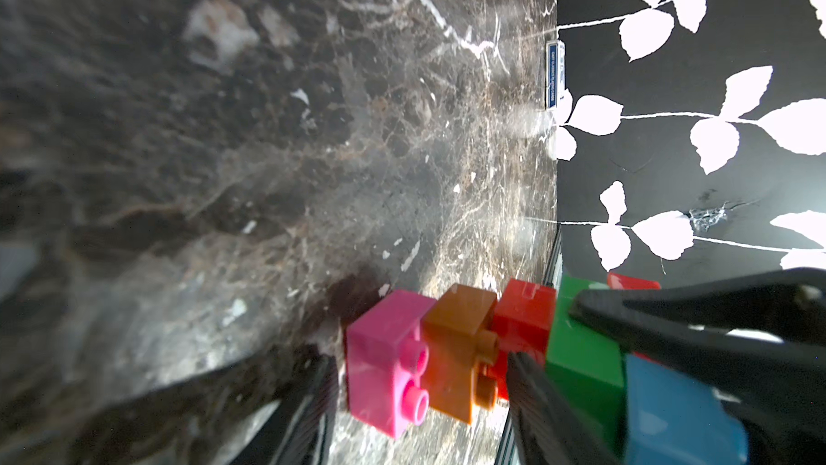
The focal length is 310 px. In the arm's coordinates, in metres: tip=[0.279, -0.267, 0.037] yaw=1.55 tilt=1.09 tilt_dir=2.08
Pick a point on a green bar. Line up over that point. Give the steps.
Green bar: pixel (584, 356)
Where the gripper would land: (417, 365)
Gap right in the picture ≈ 0.018 m
Gap up in the picture ≈ 0.006 m
Picture right, in the arm's axes = (cos(yaw), sin(yaw)) = (cos(1.55), sin(1.55)) = (0.021, 1.000)
Picture up, in the arm's axes = (-sin(yaw), cos(yaw)) = (-1.000, 0.021)
Move = gap right · picture right + gap up · picture up = 0.018 · (0.021, 1.000) + 0.006 · (-1.000, 0.021) = (-0.006, 0.018) m
Goal = tip + move = (0.279, -0.267) + (-0.006, 0.018) = (0.273, -0.249) m
Distance to move = √((-0.006)² + 0.018²) = 0.019 m
Lined up to begin with (within 0.02 m)? 0.019 < 0.02, so yes
